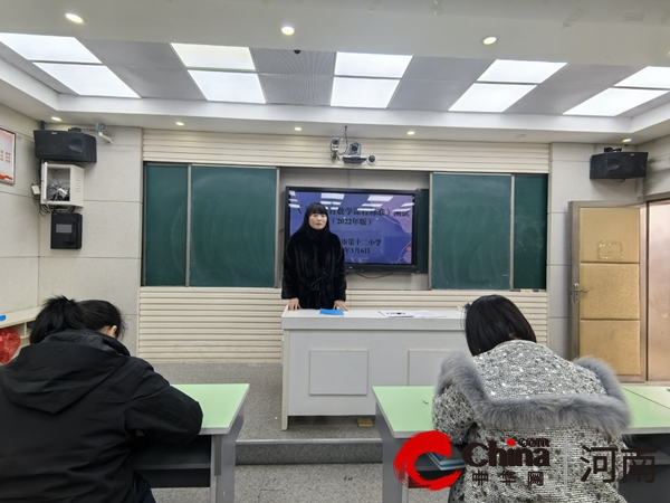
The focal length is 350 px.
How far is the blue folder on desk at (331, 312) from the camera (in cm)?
267.4
